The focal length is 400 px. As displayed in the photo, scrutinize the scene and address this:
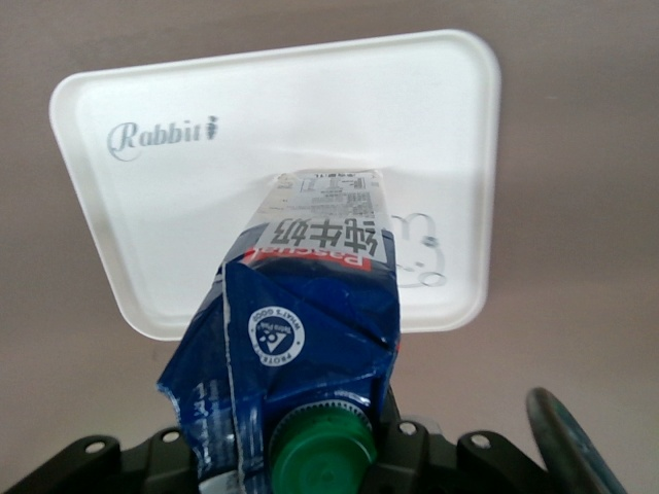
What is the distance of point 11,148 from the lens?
0.295 m

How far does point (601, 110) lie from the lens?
0.256m

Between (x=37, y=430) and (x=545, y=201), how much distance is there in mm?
546

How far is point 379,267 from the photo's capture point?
0.394 ft

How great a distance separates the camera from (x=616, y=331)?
0.326 m

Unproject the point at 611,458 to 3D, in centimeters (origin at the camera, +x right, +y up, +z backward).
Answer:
(27.4, -20.6, -38.7)

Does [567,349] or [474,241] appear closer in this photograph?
[474,241]

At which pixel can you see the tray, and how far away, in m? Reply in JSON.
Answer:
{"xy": [309, 113], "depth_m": 0.266}

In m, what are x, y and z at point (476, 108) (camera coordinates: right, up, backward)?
(0.093, 0.091, -0.257)

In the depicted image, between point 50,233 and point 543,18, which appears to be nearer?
point 543,18

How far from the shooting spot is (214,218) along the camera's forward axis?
0.991ft

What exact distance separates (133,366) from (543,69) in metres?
0.415

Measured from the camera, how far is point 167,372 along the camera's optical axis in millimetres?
102

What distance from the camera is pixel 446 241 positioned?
0.298 metres

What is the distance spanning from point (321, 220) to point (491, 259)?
0.199 meters

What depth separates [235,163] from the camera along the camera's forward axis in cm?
28.3

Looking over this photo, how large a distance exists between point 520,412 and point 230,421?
1.172ft

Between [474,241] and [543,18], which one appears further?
[474,241]
